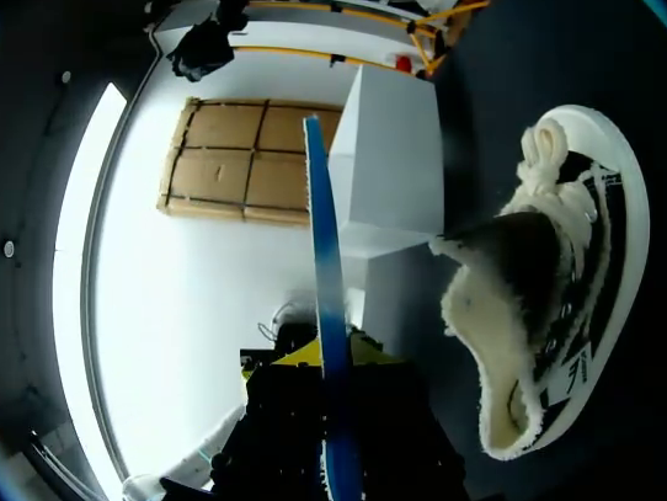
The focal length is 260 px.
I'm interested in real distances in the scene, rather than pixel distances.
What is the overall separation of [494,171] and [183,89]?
84.39 inches

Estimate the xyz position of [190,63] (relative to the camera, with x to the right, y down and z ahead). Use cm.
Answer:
(-76.9, -98.2, 95.8)

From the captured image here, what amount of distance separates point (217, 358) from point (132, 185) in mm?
1305

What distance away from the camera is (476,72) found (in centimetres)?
25.8

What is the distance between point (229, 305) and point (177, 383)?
69.3 cm

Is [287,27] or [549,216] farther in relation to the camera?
[287,27]

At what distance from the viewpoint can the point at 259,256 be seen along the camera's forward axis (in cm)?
148.3

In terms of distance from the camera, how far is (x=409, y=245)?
0.443 metres

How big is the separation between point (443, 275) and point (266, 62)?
79.79 inches

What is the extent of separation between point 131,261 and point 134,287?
17.2 cm

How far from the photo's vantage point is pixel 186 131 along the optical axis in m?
1.376

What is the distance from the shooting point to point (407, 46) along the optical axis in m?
1.524

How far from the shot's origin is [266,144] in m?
1.421

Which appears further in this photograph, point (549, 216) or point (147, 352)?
point (147, 352)

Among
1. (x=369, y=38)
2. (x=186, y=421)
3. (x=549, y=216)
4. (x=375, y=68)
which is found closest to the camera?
(x=549, y=216)

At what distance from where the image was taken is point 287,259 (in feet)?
4.940

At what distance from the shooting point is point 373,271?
658mm

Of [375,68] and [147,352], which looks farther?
[147,352]

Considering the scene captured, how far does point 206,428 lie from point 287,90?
95.28 inches

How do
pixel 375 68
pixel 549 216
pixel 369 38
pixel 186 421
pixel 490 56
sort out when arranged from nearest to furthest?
pixel 549 216, pixel 490 56, pixel 375 68, pixel 186 421, pixel 369 38

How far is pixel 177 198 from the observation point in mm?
1344

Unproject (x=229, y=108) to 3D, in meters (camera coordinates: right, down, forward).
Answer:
(-0.682, -0.914, 1.421)

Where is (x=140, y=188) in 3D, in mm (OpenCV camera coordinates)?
(-1315, -410, 1388)
